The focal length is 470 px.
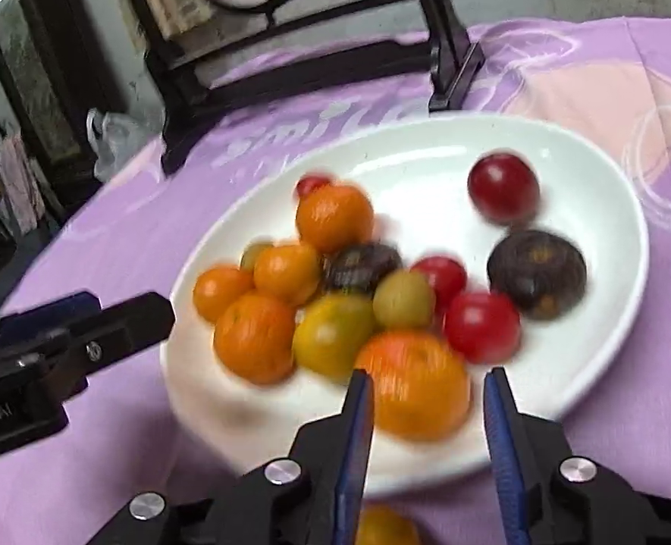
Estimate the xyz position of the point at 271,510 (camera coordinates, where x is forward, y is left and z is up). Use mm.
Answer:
(68, 12, -38)

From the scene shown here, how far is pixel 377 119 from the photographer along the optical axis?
39.1cm

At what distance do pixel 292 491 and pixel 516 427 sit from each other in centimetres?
4.5

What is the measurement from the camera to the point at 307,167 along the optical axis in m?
0.328

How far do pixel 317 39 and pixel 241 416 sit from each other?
107.7 cm

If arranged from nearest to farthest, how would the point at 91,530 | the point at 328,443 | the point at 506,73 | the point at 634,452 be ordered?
the point at 328,443, the point at 634,452, the point at 91,530, the point at 506,73

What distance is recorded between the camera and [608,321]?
0.151 metres

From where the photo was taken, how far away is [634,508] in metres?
0.054

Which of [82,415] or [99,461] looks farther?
[82,415]

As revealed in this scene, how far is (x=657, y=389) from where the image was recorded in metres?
0.144

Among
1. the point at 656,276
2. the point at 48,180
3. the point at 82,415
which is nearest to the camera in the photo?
the point at 656,276

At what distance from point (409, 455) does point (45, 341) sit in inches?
5.13

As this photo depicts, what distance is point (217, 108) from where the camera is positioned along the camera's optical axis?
52.6 cm

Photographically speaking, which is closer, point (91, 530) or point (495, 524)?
point (495, 524)

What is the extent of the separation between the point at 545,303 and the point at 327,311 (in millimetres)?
89

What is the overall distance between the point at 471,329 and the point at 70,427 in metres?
0.275

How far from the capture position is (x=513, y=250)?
0.633 ft

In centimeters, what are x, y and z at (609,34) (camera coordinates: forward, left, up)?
(34.0, -24.7, 22.8)

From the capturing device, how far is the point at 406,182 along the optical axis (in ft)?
0.982

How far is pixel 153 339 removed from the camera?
155 mm

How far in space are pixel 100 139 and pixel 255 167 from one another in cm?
103.0

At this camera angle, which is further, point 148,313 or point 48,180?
point 48,180

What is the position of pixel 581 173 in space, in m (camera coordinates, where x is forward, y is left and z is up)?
(0.217, -0.128, 0.053)
